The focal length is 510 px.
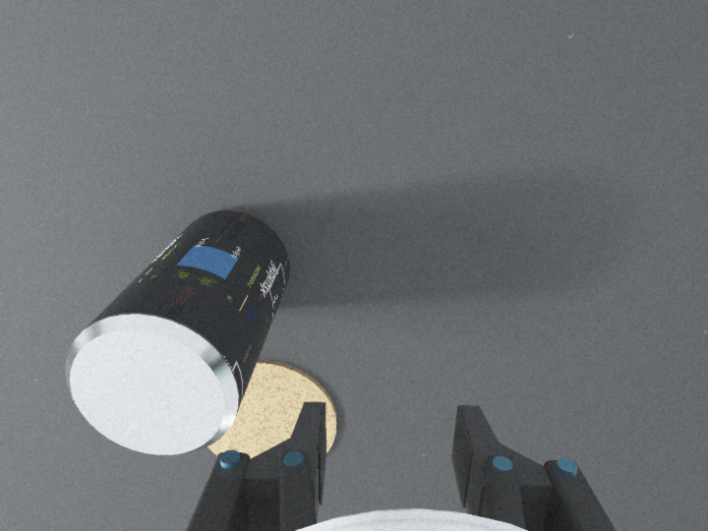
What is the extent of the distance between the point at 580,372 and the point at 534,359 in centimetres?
3.1

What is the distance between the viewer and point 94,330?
179mm

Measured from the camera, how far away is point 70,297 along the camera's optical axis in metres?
0.316

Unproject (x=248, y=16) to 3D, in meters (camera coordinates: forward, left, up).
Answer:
(0.243, 0.051, 0.120)

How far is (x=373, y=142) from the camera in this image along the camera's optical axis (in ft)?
0.869

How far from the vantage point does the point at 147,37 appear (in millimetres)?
250

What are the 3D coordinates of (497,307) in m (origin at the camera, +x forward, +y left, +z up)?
(0.302, -0.085, -0.025)

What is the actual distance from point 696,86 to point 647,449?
23.4cm

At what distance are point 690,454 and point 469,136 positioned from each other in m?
0.268

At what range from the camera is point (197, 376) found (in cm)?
18.3

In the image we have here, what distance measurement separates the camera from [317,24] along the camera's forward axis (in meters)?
0.243

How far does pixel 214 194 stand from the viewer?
0.925ft

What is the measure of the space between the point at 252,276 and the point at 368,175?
8.6cm

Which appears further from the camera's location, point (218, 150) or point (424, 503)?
point (424, 503)

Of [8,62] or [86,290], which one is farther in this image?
[86,290]

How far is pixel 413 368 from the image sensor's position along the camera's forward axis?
32.4 centimetres

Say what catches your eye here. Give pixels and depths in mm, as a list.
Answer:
- can [182,337]: 178 mm
- coaster [273,409]: 339 mm

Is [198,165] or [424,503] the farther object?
[424,503]
